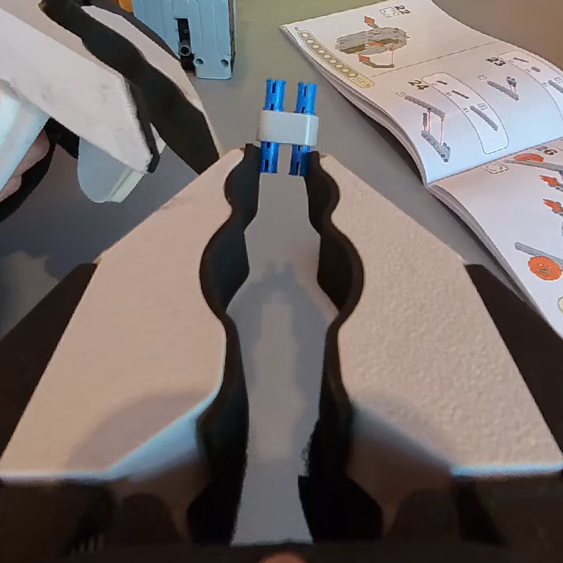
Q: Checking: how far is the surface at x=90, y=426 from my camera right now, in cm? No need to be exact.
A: 7 cm
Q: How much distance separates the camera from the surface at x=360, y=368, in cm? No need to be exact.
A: 8 cm
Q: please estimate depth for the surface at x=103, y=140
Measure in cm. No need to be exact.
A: 14 cm
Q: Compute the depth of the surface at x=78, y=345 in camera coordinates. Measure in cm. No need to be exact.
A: 8 cm
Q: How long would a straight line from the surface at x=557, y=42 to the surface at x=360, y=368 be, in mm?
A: 407 mm
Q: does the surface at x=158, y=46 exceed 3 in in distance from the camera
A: yes
